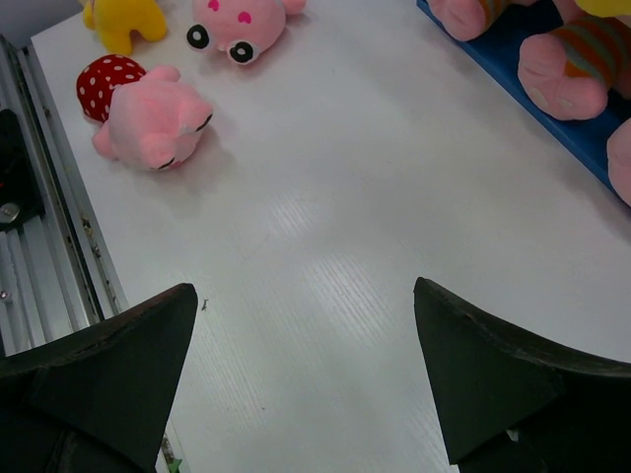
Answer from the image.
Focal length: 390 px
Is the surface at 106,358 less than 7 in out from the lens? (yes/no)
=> Yes.
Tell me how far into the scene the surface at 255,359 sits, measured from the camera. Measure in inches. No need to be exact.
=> 14 in.
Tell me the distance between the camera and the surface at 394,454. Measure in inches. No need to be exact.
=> 12 in.
